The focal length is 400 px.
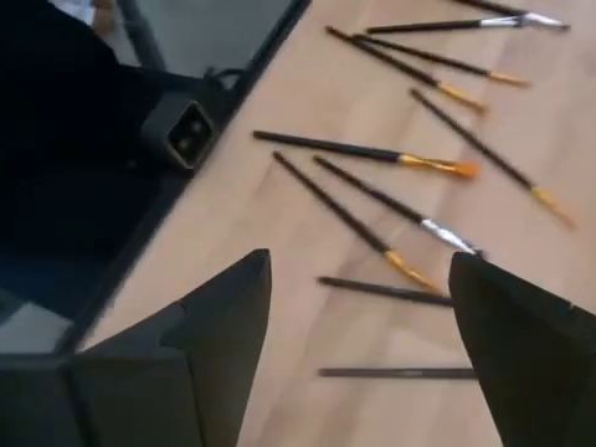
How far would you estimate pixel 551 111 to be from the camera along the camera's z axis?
0.302m

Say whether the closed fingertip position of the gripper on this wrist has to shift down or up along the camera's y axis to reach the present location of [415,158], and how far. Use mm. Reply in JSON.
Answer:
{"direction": "up", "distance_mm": 70}

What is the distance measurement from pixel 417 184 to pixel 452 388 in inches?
5.71

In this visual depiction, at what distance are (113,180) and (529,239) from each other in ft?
1.189

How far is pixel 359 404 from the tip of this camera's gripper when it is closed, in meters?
0.169

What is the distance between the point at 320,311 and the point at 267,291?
18.1 cm

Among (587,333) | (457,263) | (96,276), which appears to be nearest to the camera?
(587,333)

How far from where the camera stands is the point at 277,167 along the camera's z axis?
334 mm

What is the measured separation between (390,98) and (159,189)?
0.212 meters

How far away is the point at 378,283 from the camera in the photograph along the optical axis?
276mm

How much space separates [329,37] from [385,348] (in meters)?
0.290

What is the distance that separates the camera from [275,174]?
0.332 m

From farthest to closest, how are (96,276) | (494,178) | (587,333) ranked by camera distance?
(96,276) → (494,178) → (587,333)

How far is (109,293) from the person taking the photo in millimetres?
317

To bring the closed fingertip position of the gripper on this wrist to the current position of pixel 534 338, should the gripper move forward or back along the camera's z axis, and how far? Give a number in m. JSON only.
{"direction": "back", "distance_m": 0.043}

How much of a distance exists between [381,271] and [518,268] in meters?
0.092

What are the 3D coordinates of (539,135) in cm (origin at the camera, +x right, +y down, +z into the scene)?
(18.7, -6.8, 29.6)

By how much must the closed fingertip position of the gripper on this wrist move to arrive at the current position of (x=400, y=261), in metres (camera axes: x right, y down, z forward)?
(0.053, 0.007, 0.169)

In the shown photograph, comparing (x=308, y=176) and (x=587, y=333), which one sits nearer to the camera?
(x=587, y=333)

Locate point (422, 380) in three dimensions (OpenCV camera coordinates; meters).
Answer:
(0.078, 0.098, 0.244)

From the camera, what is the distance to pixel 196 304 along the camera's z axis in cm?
7.7

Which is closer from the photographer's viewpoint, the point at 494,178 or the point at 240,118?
the point at 494,178

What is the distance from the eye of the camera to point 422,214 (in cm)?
29.0

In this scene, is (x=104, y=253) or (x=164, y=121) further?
(x=104, y=253)

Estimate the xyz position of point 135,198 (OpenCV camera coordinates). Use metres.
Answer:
(-0.144, -0.023, 0.371)

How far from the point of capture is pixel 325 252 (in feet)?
0.963

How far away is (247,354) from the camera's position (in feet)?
0.287
